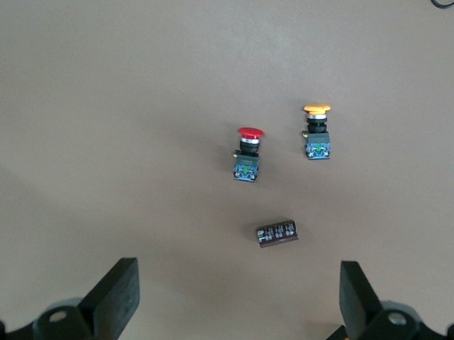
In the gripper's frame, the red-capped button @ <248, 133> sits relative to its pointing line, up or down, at 3.5 cm up.
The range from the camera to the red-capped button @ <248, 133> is 50.8 cm.
